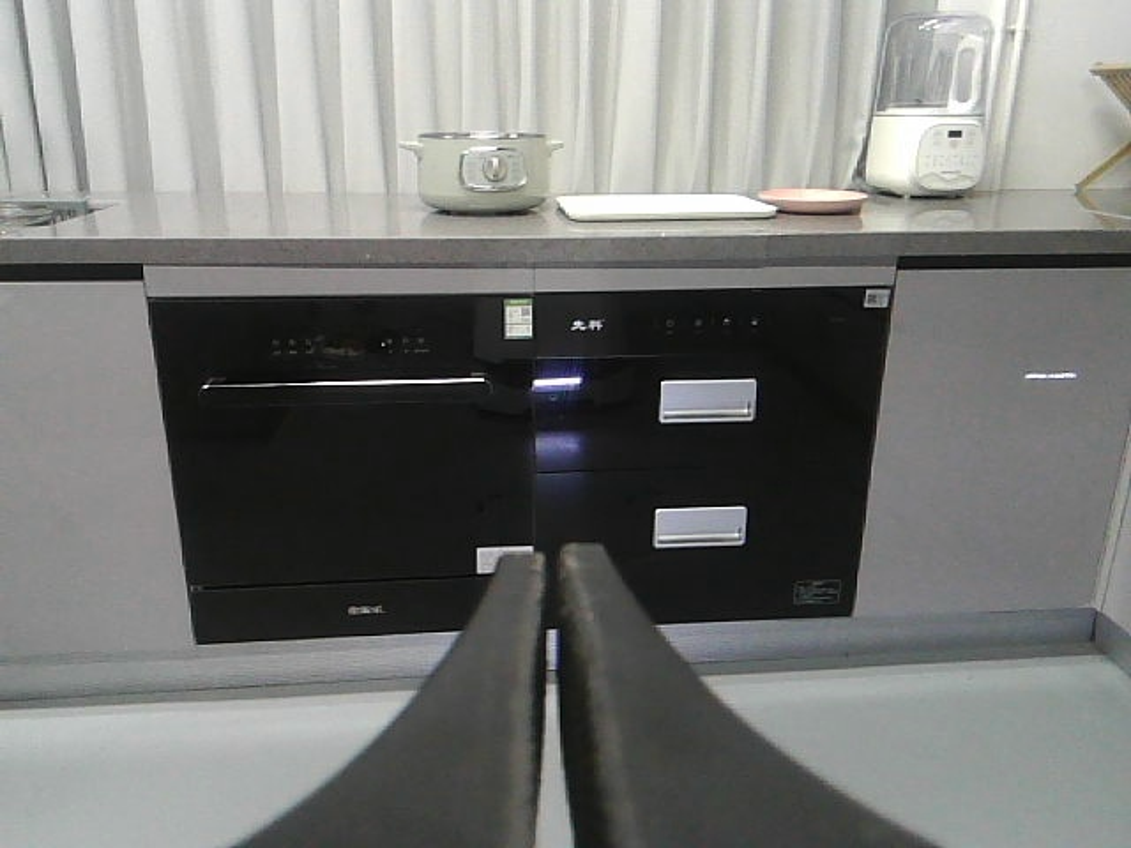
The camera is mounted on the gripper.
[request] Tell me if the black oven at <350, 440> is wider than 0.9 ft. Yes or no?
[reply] Yes
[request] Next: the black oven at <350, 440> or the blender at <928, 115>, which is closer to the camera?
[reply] The black oven
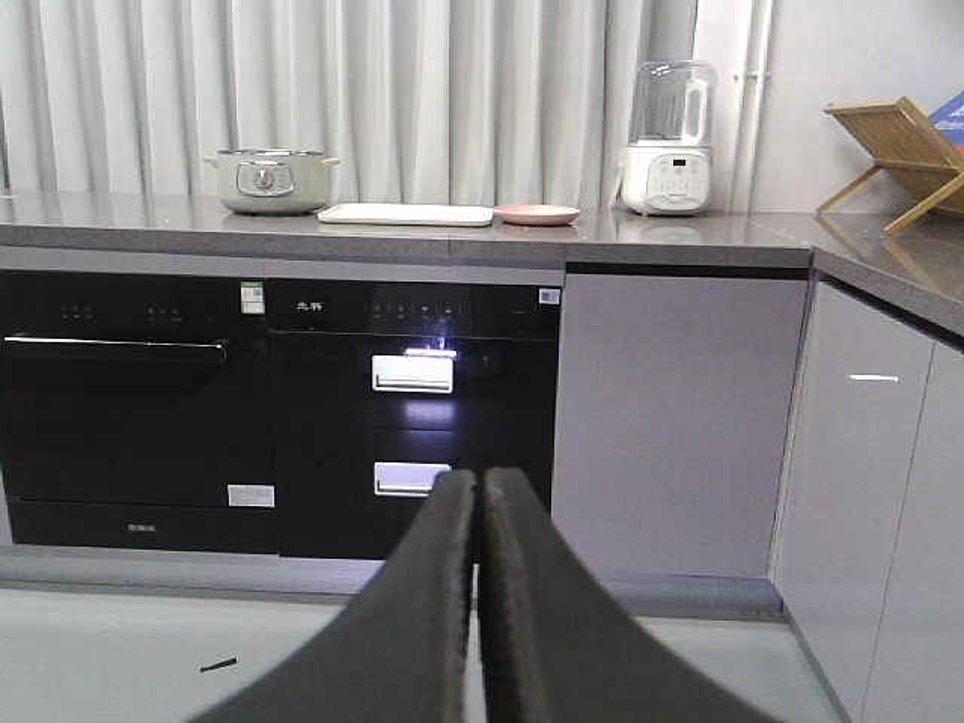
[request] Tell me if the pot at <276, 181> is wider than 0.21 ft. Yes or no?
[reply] Yes
